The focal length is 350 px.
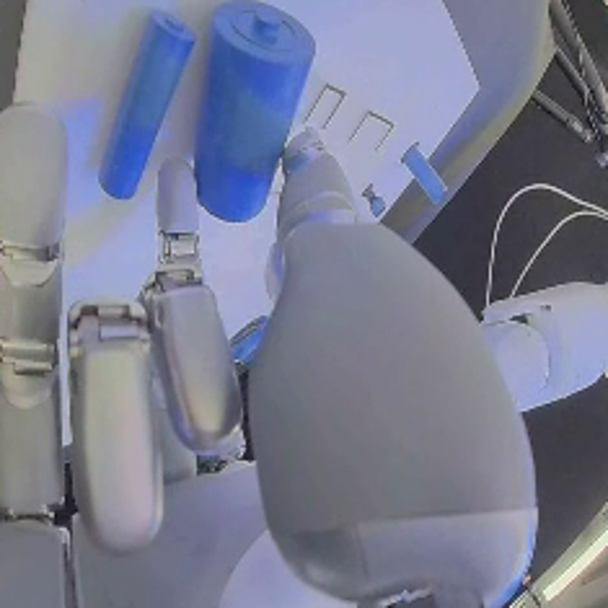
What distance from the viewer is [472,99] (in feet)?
1.089

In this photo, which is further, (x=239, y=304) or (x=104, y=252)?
(x=239, y=304)

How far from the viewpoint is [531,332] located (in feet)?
1.185

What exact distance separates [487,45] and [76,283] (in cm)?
34.7

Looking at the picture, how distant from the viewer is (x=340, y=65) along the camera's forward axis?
0.491 ft

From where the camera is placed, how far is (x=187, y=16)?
3.32 inches

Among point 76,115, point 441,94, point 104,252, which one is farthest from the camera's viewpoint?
point 441,94

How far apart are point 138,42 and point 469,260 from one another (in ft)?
2.877

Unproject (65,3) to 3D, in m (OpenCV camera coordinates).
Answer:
(-0.056, -0.058, 0.058)

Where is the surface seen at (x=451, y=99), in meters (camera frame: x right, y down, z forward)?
(0.140, -0.146, 0.284)

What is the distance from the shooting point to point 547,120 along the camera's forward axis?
24.51 inches

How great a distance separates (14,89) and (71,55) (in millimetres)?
20

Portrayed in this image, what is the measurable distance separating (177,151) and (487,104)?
16.94 inches

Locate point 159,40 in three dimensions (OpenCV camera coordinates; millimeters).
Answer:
(-35, -53, 71)

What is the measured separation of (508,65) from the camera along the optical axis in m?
0.347

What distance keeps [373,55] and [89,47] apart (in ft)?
0.458

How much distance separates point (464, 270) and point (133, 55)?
887 mm

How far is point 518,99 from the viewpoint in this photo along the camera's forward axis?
0.531 m

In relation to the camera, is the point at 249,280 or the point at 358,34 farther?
the point at 249,280

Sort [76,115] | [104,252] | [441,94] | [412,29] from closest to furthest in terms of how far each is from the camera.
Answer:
[76,115] < [104,252] < [412,29] < [441,94]

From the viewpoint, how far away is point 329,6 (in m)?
0.118

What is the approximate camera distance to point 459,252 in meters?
0.832
